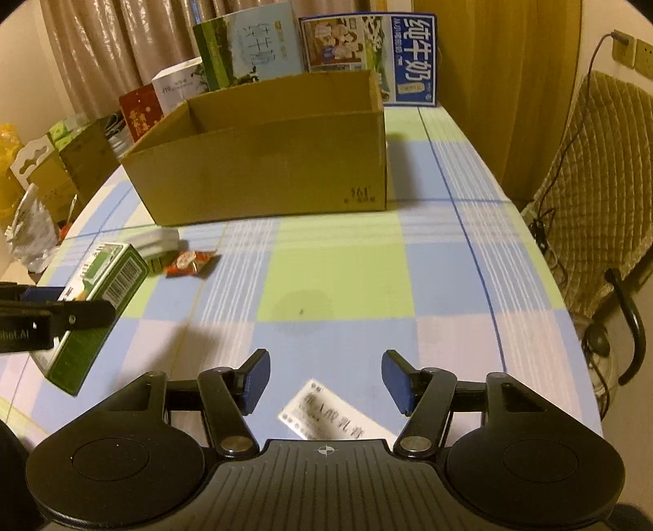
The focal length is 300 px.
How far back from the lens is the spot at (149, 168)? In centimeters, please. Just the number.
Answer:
31.9
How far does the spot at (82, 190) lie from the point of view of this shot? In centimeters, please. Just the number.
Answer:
93.5
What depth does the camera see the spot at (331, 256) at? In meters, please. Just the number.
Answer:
0.322
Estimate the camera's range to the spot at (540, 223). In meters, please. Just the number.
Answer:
0.612
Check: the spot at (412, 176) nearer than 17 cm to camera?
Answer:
No
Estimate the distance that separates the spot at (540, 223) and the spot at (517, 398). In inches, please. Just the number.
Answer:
29.3
